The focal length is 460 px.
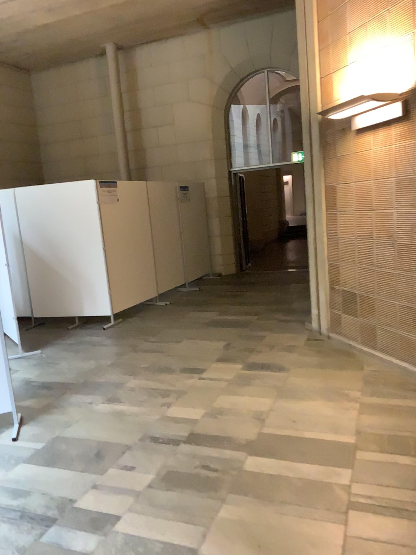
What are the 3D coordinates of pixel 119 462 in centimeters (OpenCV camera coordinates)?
(-54, 112, 277)

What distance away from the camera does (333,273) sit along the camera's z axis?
185 inches

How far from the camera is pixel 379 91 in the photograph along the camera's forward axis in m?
3.60

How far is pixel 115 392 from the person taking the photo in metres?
3.84

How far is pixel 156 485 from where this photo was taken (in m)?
2.51

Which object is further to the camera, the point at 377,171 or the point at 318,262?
the point at 318,262

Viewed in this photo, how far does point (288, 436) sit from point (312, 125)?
304 centimetres

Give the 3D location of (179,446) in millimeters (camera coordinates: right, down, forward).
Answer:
(-182, 1070, 2887)

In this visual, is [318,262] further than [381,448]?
Yes

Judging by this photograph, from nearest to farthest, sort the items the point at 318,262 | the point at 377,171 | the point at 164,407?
the point at 164,407
the point at 377,171
the point at 318,262

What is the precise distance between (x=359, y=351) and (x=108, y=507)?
9.31ft

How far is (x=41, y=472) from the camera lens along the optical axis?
107 inches

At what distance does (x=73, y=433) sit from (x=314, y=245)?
119 inches

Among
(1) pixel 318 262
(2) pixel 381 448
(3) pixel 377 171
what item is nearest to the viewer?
(2) pixel 381 448

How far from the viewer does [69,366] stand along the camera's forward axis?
457 cm

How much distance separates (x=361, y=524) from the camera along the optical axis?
2.12 metres

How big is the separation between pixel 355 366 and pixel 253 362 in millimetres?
905

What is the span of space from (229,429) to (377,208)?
2.18 metres

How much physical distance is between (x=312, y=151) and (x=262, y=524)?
356cm

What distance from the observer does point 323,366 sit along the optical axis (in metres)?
4.07

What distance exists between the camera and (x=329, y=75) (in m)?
4.28

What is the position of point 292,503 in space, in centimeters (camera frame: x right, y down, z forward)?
(42, 113, 230)
